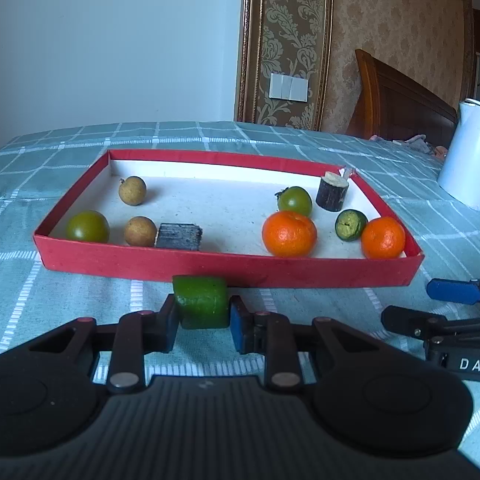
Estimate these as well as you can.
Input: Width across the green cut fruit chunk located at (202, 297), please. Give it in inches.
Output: 1.0in.
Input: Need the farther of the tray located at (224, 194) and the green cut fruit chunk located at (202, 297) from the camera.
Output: The tray.
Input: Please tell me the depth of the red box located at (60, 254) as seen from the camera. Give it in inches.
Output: 7.0in.
